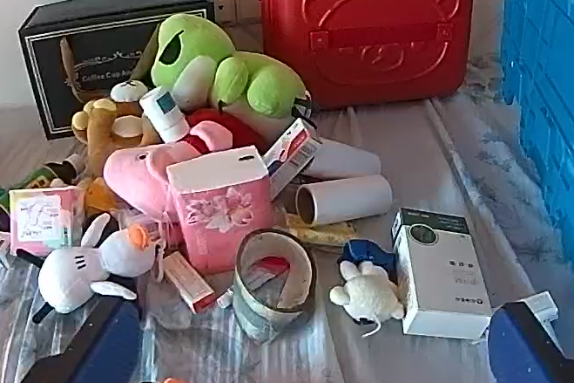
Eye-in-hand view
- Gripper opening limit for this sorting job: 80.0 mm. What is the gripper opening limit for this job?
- The gripper opening limit is 80.0 mm.
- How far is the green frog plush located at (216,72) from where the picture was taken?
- 599mm
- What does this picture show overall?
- A cluttered pile of plush toys, boxes, tubes and other small items sits on a pale, wrinkled sheet, with a red case and a blue crate around it.
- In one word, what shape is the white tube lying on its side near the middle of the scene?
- Cylinder
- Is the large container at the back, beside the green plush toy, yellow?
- No, it is red.
